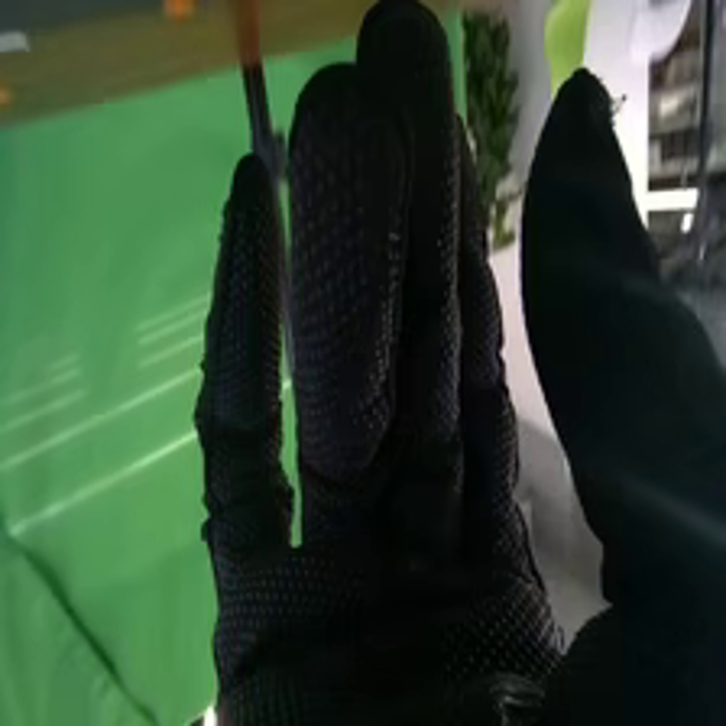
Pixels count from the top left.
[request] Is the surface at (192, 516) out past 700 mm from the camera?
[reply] Yep
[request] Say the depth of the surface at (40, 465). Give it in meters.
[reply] Approximately 1.063 m
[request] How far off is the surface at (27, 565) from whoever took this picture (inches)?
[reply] Approximately 42.6 in
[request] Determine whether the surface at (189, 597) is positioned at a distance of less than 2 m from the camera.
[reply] Yep
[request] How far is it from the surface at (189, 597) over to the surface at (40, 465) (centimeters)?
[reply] Approximately 50.4 cm
